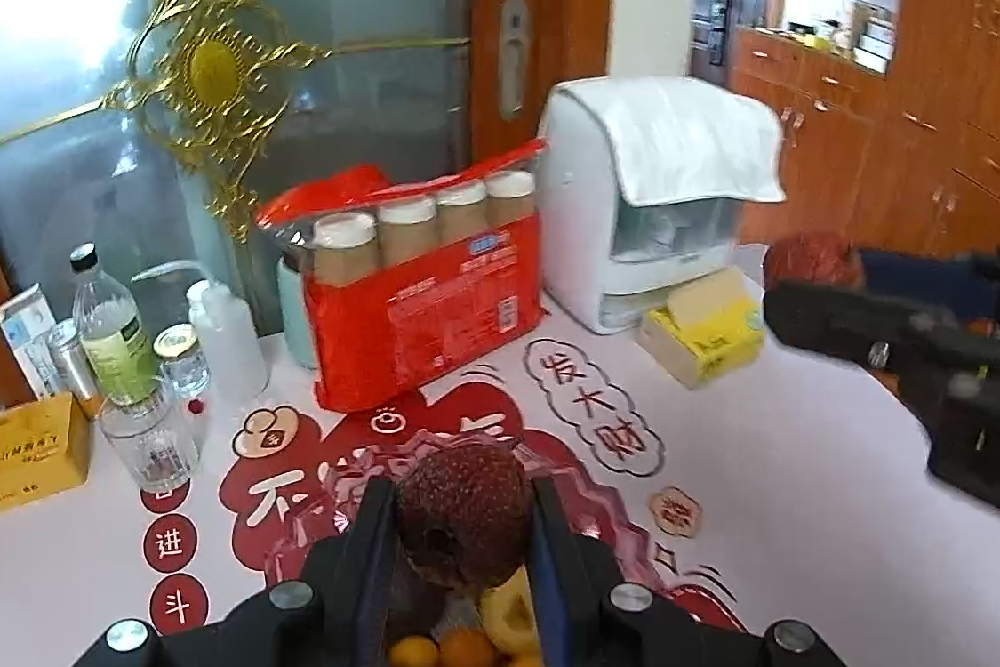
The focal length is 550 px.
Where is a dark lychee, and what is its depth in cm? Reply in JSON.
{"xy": [464, 523], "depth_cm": 10.6}
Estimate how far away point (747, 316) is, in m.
0.59
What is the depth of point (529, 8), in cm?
55.7
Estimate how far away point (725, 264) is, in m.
0.63
